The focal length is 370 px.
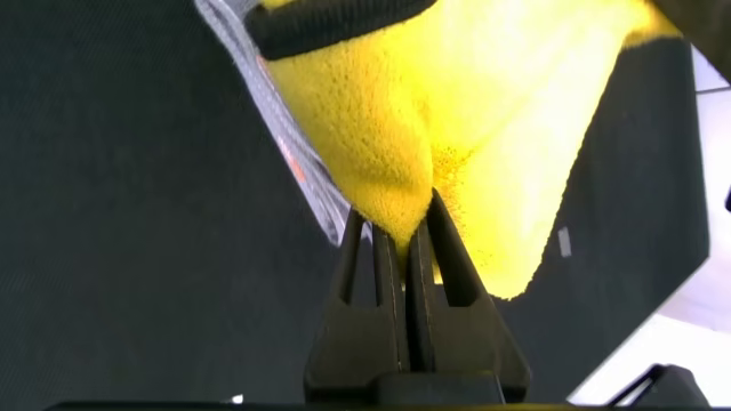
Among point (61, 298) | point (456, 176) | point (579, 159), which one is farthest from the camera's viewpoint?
point (579, 159)

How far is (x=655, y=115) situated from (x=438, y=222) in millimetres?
446

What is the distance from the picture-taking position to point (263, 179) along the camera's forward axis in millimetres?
228

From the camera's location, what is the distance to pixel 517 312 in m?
0.342

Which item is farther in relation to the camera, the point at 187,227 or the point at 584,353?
the point at 584,353

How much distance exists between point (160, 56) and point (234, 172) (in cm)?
7.3

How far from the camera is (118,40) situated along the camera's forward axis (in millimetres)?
190

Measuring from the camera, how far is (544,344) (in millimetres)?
365

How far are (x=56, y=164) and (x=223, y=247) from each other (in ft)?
0.303

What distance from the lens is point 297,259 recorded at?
0.243 meters

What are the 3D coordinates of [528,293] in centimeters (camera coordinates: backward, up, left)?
(-34.6, -8.5, -16.0)

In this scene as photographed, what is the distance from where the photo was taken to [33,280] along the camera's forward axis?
185mm

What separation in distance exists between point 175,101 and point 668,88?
19.80 inches

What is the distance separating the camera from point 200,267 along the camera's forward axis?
0.715ft

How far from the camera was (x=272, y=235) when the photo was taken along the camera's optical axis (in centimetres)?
23.4

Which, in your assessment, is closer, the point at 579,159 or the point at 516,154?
the point at 516,154

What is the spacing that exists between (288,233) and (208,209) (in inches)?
2.00

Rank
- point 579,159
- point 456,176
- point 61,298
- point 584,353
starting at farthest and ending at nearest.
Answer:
point 584,353, point 579,159, point 61,298, point 456,176

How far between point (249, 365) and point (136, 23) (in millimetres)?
210

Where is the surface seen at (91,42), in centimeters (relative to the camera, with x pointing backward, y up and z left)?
(-18.5, 8.2, 13.5)

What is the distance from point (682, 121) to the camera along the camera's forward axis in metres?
0.432

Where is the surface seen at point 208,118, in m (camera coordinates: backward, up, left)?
(-0.211, 0.049, 0.086)

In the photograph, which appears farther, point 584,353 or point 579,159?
point 584,353
